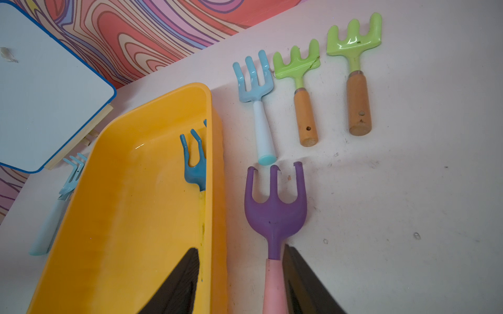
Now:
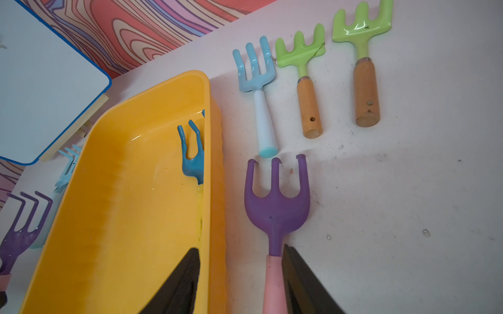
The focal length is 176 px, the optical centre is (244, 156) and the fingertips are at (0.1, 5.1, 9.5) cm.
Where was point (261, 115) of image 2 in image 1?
[260, 124]
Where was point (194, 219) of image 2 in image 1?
[196, 224]
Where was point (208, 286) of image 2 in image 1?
[210, 289]
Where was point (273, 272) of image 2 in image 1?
[272, 275]
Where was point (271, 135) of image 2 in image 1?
[270, 143]
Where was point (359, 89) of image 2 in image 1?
[352, 100]
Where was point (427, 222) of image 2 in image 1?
[418, 226]
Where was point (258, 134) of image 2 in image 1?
[257, 143]
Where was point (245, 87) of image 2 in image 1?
[245, 97]
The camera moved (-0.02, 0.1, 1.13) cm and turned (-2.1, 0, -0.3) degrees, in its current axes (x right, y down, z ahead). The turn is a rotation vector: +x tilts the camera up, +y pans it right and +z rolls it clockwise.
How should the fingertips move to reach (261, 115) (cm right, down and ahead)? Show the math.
In image 1: (260, 124)
Lens distortion: small
Corrected for the turn = (260, 124) rotated by (2.1, 0, 0.3) degrees = (260, 117)
Parallax in y = 117 − 115 = 2 px, too small to triangulate
Depth by eye ≈ 25.3 cm
Right of the camera ≈ 2.3 cm
Down from the camera ≈ -5.6 cm
Offset = (right, down, depth) − fingertips = (2.3, -5.6, 25.3) − (0.1, 5.1, 9.5) = (2.2, -10.7, 15.8) cm
Would the fingertips close on that exact spot? no
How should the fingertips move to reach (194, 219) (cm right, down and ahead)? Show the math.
In image 1: (196, 224)
Lens distortion: small
Corrected for the turn = (196, 224) rotated by (2.1, 0, 0.3) degrees = (196, 216)
Parallax in y = 216 − 219 = -3 px, too small to triangulate
Depth by eye ≈ 24.0 cm
Right of the camera ≈ -6.8 cm
Down from the camera ≈ 7.9 cm
Offset = (right, down, depth) − fingertips = (-6.8, 7.9, 24.0) − (0.1, 5.1, 9.5) = (-6.9, 2.8, 14.5) cm
Would the fingertips close on that exact spot? no
